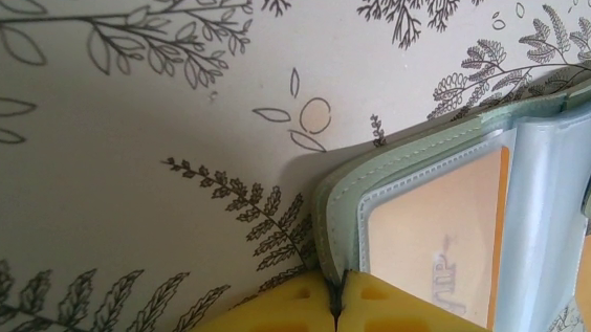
Question: Figure out whether the wallet at (466, 212) lies left or right of the hand.
Answer: Right, no doubt.

Question: Distance from the jaw tips to the wallet at (466, 212) along the approach axis (meters)?
Answer: 0.025 m ahead.

Question: In the picture from the camera on the wrist, what's the up/down difference between the wallet at (466, 212) and the gripper's direction line (meters)?
Answer: Looks like 0.005 m up.

